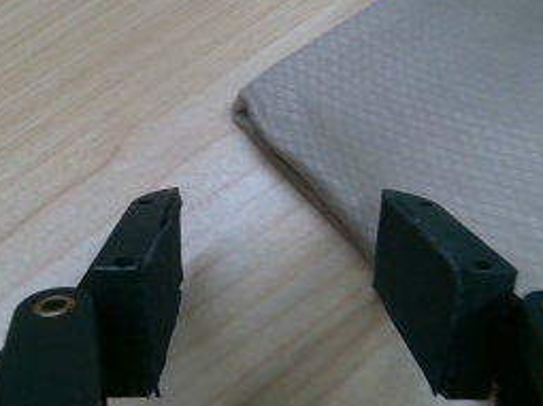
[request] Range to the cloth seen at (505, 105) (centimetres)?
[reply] Depth: 13.4cm.
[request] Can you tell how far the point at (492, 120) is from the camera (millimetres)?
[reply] The point at (492, 120) sits about 132mm away.
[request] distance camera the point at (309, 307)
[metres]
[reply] About 0.111m.
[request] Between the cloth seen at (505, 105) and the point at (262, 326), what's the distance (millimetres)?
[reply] approx 91mm
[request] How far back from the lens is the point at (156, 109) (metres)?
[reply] The camera is 0.131m from the point at (156, 109).
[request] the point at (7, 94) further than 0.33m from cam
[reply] nope
